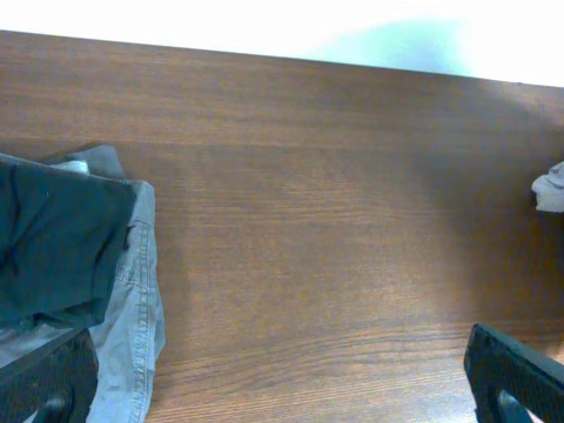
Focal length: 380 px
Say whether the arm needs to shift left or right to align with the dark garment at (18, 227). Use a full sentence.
With respect to the fingers, the dark garment is located on the left.

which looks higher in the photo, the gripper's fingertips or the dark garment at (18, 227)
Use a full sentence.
The dark garment at (18, 227) is higher in the photo.

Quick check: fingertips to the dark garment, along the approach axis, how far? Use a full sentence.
The approach depth from the fingertips to the dark garment is about 7.4 inches.

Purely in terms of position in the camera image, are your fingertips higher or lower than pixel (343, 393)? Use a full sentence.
In the camera image, the fingertips appear higher than pixel (343, 393).

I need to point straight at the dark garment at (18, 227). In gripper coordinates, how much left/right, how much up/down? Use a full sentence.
The sideways and vertical offset from the gripper's axis to the dark garment at (18, 227) is 8.2 inches to the left and 2.7 inches down.

